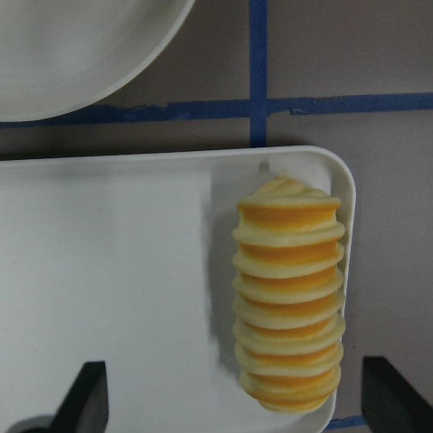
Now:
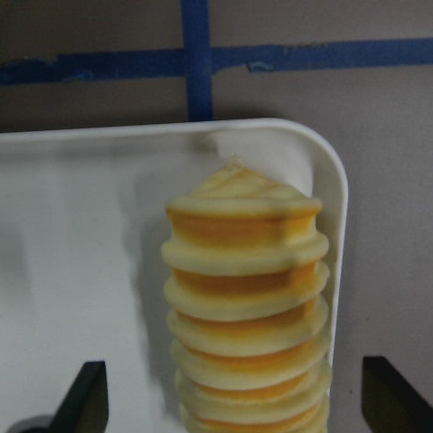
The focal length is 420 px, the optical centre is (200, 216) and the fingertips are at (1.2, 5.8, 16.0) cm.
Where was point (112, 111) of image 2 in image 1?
[200, 140]
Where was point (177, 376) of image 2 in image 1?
[236, 326]
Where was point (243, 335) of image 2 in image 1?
[290, 289]
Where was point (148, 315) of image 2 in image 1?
[213, 287]
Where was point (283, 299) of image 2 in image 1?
[316, 264]
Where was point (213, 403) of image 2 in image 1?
[266, 342]
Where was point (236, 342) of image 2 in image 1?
[285, 294]
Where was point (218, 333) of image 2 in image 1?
[273, 288]
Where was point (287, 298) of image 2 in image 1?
[319, 263]
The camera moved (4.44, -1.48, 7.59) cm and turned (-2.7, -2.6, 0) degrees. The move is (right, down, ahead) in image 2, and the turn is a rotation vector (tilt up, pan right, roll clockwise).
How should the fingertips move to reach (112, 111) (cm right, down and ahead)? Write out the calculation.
Match in image 1: (200, 140)
Lens distortion: small
Without the rotation = (200, 140) rotated by (2.7, 2.6, 0) degrees = (219, 119)
Shift in x = 219 - 112 = 107 px
Pixels from centre = 219 - 200 = 19 px
Depth = (focal length × move right - pixels from centre × move ahead) / shift = (420 × 4.44 - 19 × 7.59) / 107 = (1864.8 - 144.21) / 107 = 1720.59 / 107 = 16.1 cm
Right of the camera = (x - centre x) × depth / focal length = (112 - 200) × 16.1 / 420 = -3.4 cm
Down from the camera = (y - centre y) × depth / focal length = (111 - 216) × 16.1 / 420 = -4.0 cm
From the fingertips = (right, down, depth) - fingertips = (-3.4, -4.0, 16.1) - (1.2, 5.8, 16.0) = (-4.6, -9.8, 0.1) cm
Between the fingers? no
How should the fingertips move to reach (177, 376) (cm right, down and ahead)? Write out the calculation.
Match in image 1: (236, 326)
Lens distortion: small
Without the rotation = (236, 326) rotated by (2.7, 2.6, 0) degrees = (255, 306)
Shift in x = 255 - 177 = 78 px
Pixels from centre = 255 - 200 = 55 px
Depth = (focal length × move right - pixels from centre × move ahead) / shift = (420 × 4.44 - 55 × 7.59) / 78 = (1864.8 - 417.45) / 78 = 1447.35 / 78 = 18.6 cm
Right of the camera = (x - centre x) × depth / focal length = (177 - 200) × 18.6 / 420 = -1.0 cm
Down from the camera = (y - centre y) × depth / focal length = (376 - 216) × 18.6 / 420 = 7.1 cm
From the fingertips = (right, down, depth) - fingertips = (-1.0, 7.1, 18.6) - (1.2, 5.8, 16.0) = (-2.2, 1.3, 2.6) cm
Between the fingers? no
